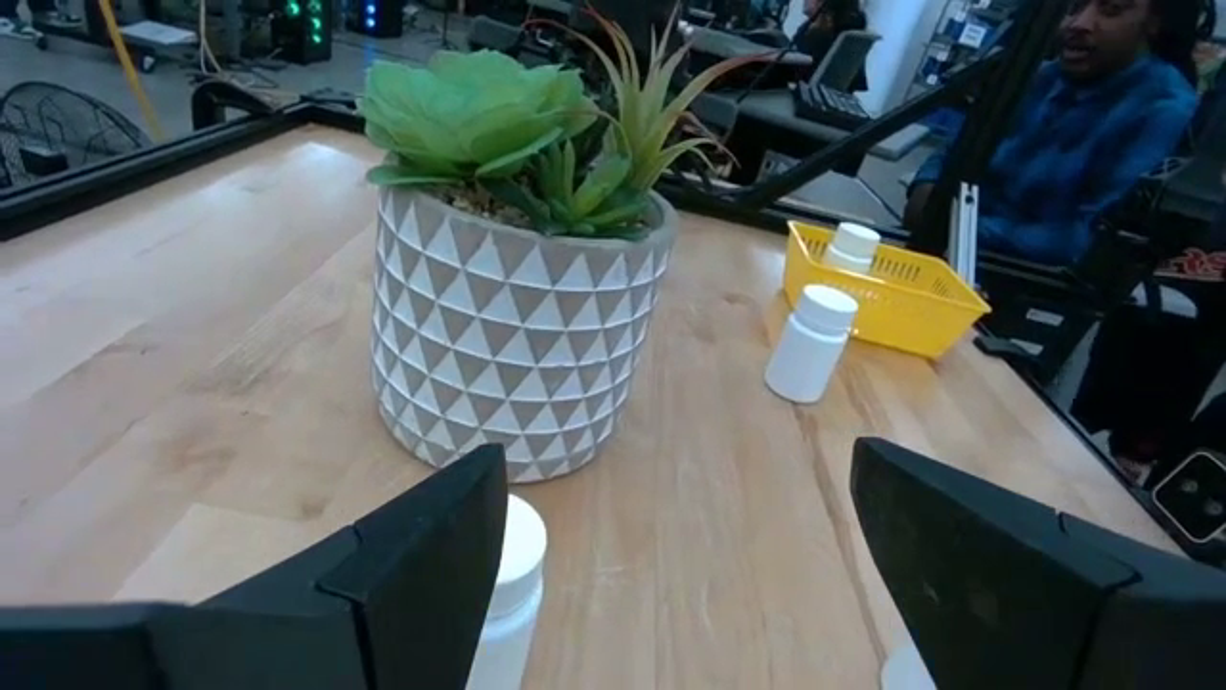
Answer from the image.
true width of the bottle at column 801, row 365 (inches): 1.5
d(the bottle at column 801, row 365, the basket at column 922, row 307) (inches): 6.1
far object the bottle at column 801, row 365 vs the basket at column 922, row 307: basket
